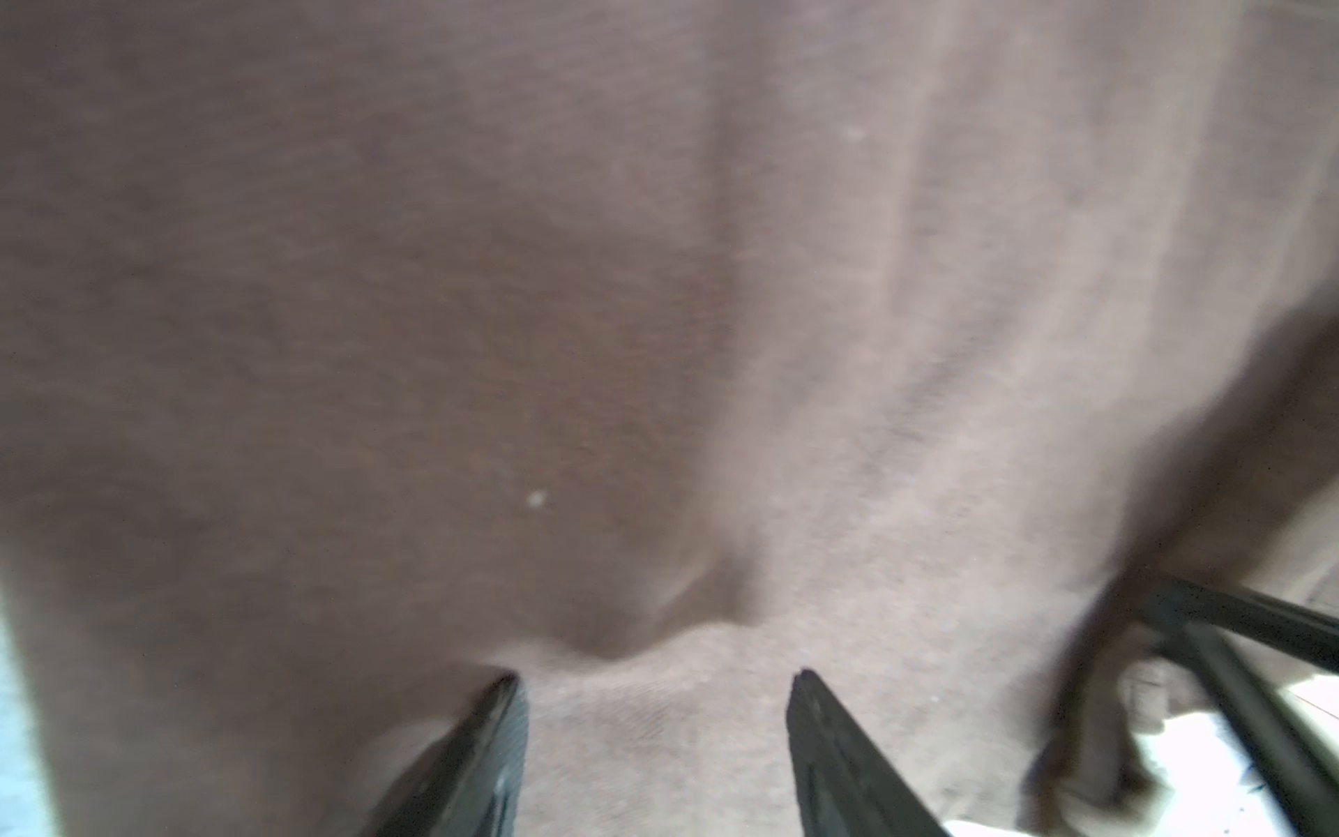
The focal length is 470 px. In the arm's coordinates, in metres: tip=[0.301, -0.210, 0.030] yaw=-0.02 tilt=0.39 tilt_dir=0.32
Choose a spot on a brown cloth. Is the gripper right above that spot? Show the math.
Brown cloth: pixel (648, 353)
Where the gripper would land: (635, 667)
Offset right in the image ≈ 0.003 m
Offset up in the image ≈ 0.064 m
Image right, in the arm's axes = (cos(yaw), sin(yaw)) = (cos(-0.02), sin(-0.02)) = (1.000, -0.020)
Image up, in the arm's axes = (-sin(yaw), cos(yaw)) = (0.020, 1.000)
Move = offset right × image right + offset up × image up = 0.003 × (1.000, -0.020) + 0.064 × (0.020, 1.000) = (0.004, 0.064) m
Target = tip + move = (0.301, -0.210) + (0.004, 0.064) = (0.305, -0.146) m
Distance to move = √(0.004² + 0.064²) = 0.064 m
Lined up (within 0.02 m)? 0.064 ≥ 0.02, so no
